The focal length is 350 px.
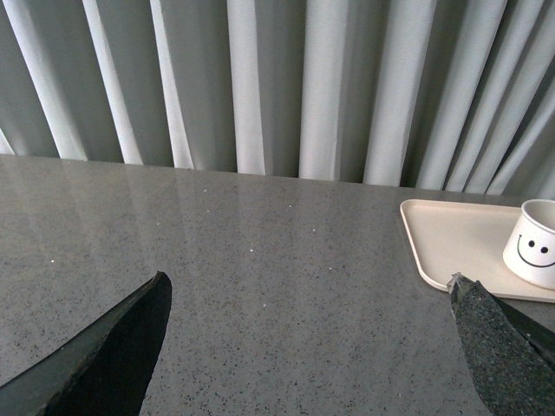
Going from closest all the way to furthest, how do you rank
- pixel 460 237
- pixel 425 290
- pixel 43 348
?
1. pixel 43 348
2. pixel 425 290
3. pixel 460 237

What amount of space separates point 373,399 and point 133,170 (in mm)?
621

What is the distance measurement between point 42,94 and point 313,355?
709 mm

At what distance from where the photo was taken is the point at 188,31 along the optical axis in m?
0.57

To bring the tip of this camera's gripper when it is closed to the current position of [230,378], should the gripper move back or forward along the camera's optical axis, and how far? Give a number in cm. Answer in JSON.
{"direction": "forward", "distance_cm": 22.6}

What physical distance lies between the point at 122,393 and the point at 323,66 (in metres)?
0.57

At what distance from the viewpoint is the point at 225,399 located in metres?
0.31

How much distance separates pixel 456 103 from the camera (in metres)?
0.56

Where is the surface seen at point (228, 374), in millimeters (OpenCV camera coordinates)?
(-46, 156, 331)

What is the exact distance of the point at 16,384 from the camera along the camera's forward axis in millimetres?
60

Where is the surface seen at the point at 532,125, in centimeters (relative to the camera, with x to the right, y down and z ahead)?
(42.7, -14.7, 57.2)

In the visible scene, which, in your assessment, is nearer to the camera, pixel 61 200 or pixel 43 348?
pixel 43 348

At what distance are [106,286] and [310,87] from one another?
0.44 metres

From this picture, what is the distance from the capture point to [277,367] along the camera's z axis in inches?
13.32

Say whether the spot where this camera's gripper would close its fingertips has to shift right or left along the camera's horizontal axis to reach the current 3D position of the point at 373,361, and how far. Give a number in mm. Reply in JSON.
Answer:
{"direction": "right", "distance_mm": 88}

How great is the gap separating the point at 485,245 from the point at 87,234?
0.60m

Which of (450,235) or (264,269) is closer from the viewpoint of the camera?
(264,269)

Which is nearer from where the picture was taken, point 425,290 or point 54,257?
point 425,290

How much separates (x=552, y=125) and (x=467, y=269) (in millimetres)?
314

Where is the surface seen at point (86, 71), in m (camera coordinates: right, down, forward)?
(-0.374, -0.278, 0.674)

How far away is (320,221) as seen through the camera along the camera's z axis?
565 millimetres

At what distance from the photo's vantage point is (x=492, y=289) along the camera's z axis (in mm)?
437

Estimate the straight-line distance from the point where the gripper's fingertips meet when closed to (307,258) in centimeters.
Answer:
38.5

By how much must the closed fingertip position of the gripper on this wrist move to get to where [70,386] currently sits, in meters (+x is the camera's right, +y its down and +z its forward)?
(-0.045, 0.009, -0.042)

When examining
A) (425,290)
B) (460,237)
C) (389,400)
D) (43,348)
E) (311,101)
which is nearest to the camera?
(389,400)

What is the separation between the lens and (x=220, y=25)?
1.943ft

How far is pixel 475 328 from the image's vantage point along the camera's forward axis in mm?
86
